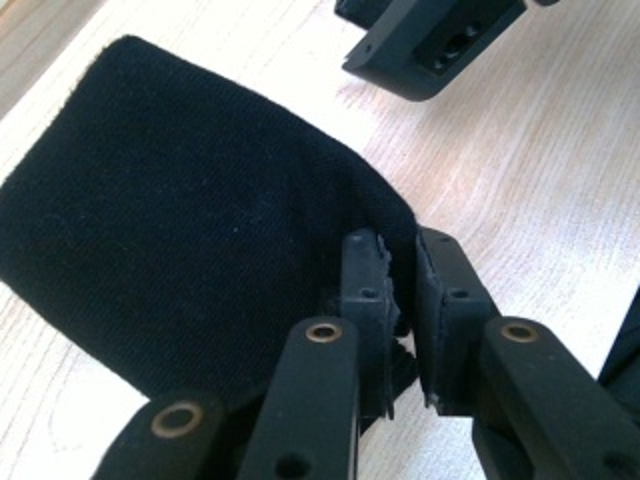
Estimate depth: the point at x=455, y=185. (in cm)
13.9 cm

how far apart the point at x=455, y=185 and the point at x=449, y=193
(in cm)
0.3 cm

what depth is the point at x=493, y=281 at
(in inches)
5.2 in

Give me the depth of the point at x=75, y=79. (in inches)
5.9 in

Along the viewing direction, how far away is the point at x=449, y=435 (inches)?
4.9 in

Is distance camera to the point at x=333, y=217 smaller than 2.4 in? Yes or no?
no

